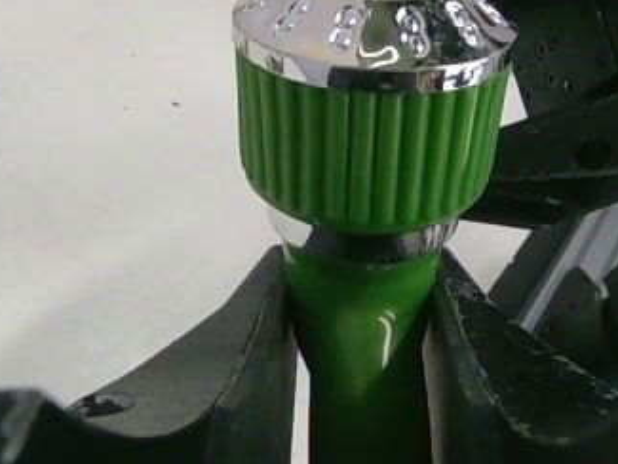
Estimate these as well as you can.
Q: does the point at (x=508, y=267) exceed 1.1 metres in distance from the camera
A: No
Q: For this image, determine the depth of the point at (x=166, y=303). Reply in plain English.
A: I'd estimate 0.424 metres.
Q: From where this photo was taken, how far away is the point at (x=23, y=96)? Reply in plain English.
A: I'd estimate 0.432 metres.
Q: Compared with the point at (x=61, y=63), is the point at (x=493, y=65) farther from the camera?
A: No
